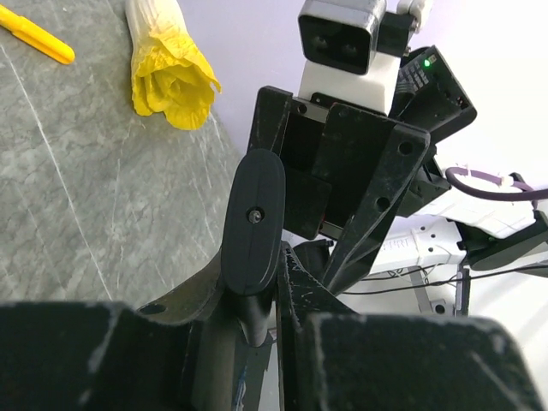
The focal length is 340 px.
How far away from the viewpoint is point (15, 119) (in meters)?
0.29

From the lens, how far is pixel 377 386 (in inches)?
1.16

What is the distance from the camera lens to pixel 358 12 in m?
0.16

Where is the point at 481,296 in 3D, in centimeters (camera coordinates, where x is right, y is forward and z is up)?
(60.3, 95.8, -25.7)

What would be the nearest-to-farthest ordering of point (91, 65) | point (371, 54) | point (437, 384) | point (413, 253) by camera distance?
1. point (437, 384)
2. point (371, 54)
3. point (91, 65)
4. point (413, 253)

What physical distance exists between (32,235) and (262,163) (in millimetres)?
262

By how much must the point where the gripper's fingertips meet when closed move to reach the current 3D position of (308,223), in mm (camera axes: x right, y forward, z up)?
(31, 90, 6)

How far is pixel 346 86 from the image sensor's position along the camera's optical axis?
201 mm

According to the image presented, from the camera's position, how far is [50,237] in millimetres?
283

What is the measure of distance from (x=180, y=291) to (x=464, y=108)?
0.24 m

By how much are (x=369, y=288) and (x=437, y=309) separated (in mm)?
178

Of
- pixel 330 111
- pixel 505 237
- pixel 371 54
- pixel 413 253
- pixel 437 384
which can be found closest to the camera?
pixel 437 384

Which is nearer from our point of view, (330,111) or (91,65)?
(330,111)

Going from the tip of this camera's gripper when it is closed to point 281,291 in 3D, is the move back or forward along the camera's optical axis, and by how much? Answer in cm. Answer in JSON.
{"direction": "back", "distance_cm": 6.1}

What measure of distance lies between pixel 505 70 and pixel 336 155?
62.6 centimetres

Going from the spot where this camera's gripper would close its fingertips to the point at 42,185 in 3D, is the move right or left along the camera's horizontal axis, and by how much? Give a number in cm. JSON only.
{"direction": "left", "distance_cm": 19.7}

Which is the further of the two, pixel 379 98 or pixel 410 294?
pixel 410 294

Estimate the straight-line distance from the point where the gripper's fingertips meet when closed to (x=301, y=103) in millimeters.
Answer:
105

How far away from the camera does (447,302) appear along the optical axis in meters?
0.84

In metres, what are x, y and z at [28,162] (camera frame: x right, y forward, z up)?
(-0.211, 0.287, 0.039)

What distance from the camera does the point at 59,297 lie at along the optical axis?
27.4 centimetres

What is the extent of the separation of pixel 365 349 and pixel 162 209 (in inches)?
16.92

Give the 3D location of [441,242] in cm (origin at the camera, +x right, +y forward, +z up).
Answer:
(24.6, 48.7, -5.1)

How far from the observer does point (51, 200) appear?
11.62 inches

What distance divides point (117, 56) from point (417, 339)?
520 mm

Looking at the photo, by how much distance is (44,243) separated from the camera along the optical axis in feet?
0.91

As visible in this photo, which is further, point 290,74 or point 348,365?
point 290,74
